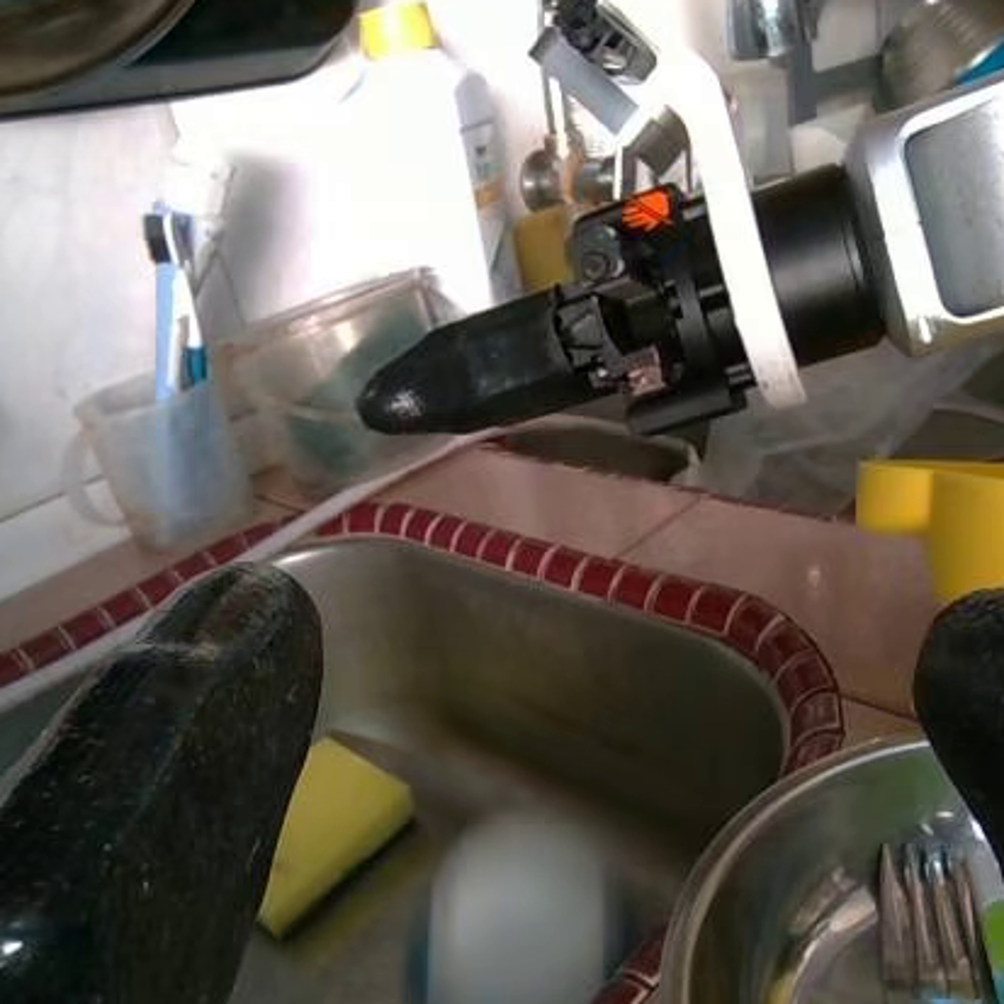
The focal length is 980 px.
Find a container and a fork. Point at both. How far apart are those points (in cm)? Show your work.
Container: pixel (168, 455), depth ≈ 48.5 cm
Fork: pixel (942, 1002), depth ≈ 19.8 cm
Difference across the image ≈ 30.2 cm
Depth difference = 48.5 − 19.8 = 28.7 cm
Straight-line distance = √(difference across the image² + depth difference²) = √(30.2² + 28.7²) = 41.7 cm
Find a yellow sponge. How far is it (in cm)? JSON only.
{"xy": [353, 805], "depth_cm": 50.7}
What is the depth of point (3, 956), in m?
0.06
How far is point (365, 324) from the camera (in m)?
0.48
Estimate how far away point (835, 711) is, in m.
0.30
